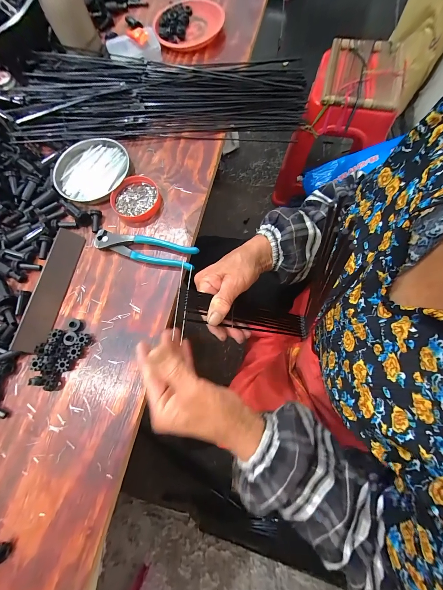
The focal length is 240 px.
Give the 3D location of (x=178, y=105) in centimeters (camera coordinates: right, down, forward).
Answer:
(-8.3, -36.3, 46.3)

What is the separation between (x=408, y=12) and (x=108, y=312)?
1.709 metres

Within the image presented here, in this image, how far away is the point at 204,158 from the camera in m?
0.437

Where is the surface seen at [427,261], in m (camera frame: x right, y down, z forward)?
(0.155, -0.025, 0.183)

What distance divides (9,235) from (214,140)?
390 mm

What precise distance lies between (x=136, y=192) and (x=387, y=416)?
456mm

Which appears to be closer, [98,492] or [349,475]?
[349,475]

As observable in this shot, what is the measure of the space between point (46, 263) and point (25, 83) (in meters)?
0.380

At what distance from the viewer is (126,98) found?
1.498 feet

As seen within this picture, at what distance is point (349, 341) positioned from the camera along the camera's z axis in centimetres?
24.5

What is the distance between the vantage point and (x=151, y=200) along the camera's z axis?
41.3 centimetres

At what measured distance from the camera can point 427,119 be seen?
0.682 feet

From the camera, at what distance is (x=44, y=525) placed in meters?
0.292

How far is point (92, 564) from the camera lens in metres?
0.281

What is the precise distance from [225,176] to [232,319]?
124.1 centimetres

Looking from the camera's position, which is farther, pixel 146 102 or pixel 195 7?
pixel 195 7

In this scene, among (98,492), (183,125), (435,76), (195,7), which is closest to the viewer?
(98,492)

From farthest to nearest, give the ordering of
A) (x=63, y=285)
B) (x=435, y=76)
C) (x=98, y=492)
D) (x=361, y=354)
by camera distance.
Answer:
1. (x=435, y=76)
2. (x=63, y=285)
3. (x=98, y=492)
4. (x=361, y=354)

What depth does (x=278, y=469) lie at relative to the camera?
22.5 cm

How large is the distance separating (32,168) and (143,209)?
232mm

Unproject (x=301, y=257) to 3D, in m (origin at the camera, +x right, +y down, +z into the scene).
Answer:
(0.113, -0.053, 0.342)

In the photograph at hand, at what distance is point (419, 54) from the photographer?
1138 millimetres

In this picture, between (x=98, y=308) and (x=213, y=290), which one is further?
(x=98, y=308)
